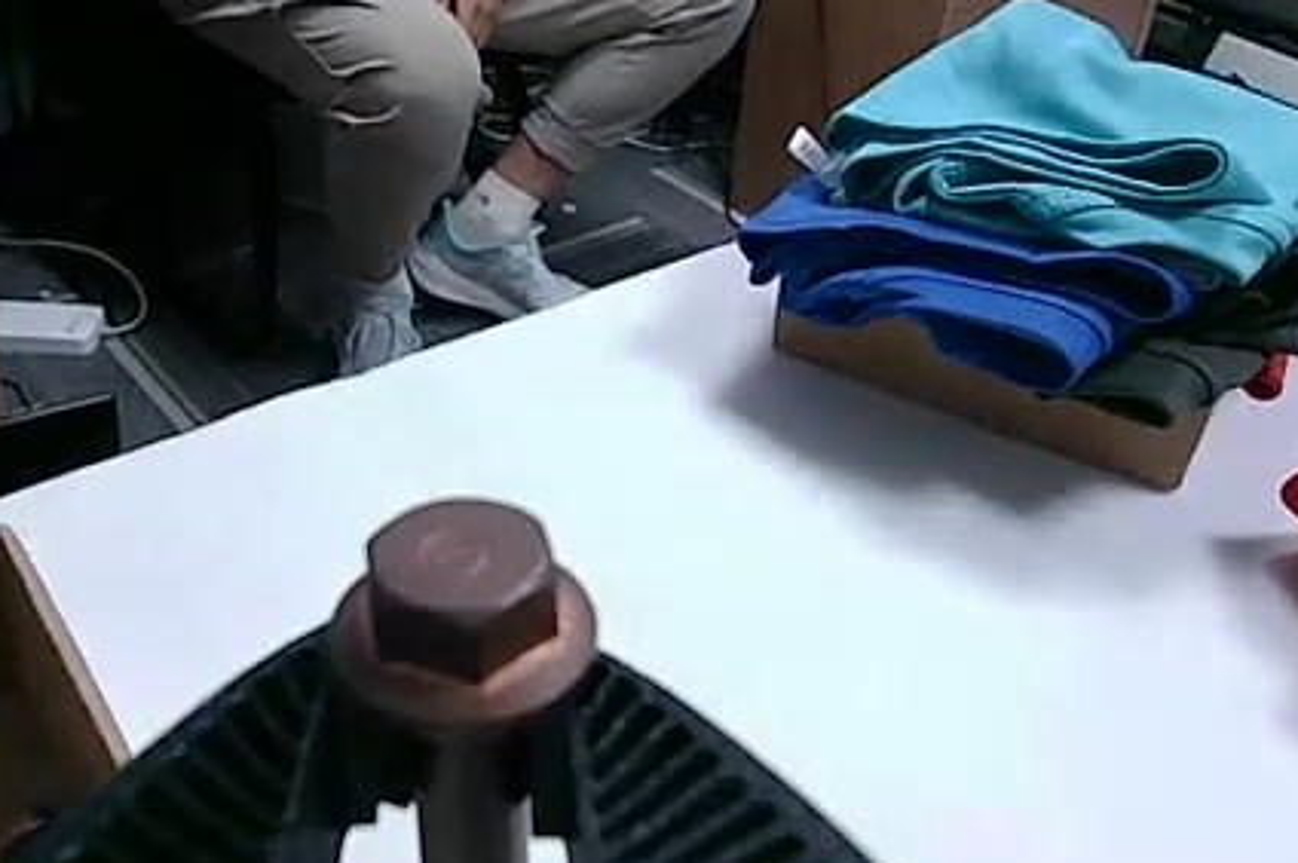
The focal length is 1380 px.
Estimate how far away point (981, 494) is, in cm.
46.3
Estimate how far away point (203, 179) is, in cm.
186.9
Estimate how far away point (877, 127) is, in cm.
49.8
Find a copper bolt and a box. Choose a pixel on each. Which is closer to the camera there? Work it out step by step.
Copper bolt: at (460, 638), depth ≈ 11.3 cm
Box: at (889, 353), depth ≈ 49.8 cm
Depths: 11.3 < 49.8
Closer: copper bolt
